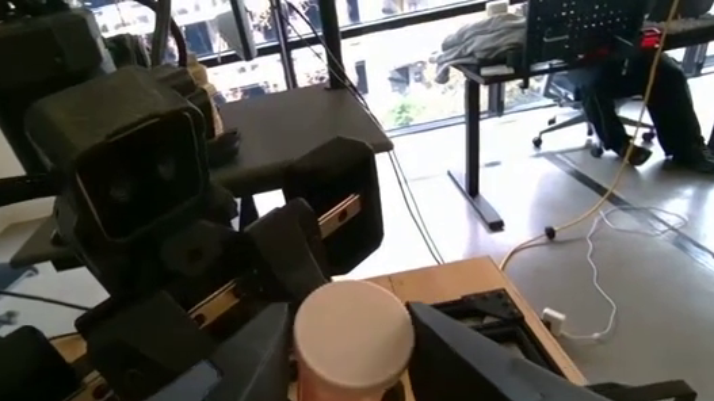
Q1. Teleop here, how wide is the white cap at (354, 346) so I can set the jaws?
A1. I'd estimate 2.6 centimeters.

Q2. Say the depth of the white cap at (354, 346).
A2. Roughly 9.3 centimeters from the viewpoint.

